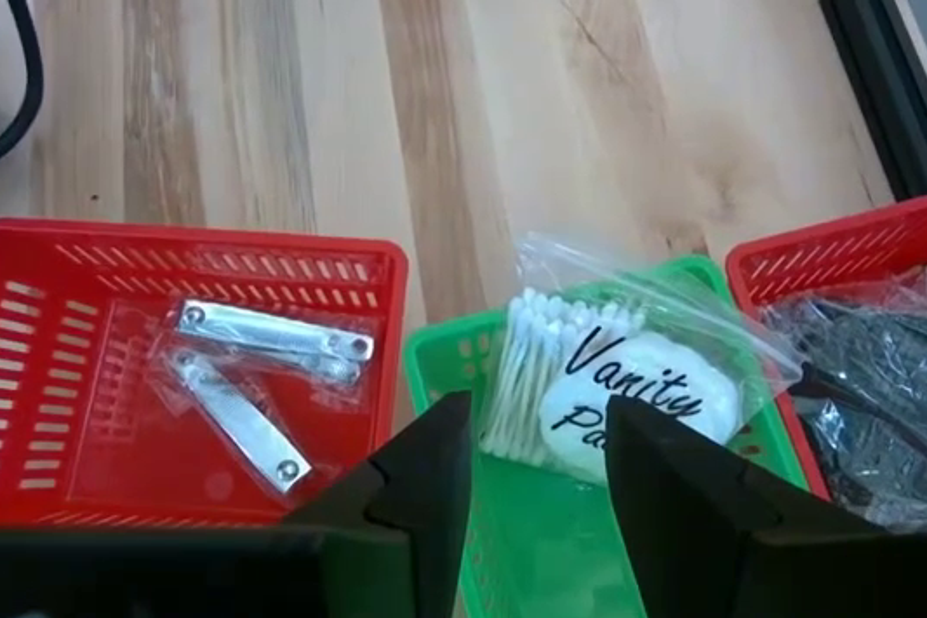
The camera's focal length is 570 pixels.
1. Right or left: which way to slide the gripper toward the green basket at (449,356)?
a: left b: right
a
2. Is the dark disc at (903,392) at a distance of less than 0.22 meters from the tips of the gripper fingers?
a: Yes b: No
a
3. how much to nudge the hand left or right for the red basket at (33,349)
a: right by 0.184 meters b: left by 0.184 meters
b
4. With 0.12 meters more along my pointing direction, would I still be short of the green basket at (449,356)?
a: Yes b: No
b
5. How far back from the lens is the red basket at (33,349)?
a: 0.074 meters b: 0.044 meters c: 0.126 meters d: 0.213 meters
d
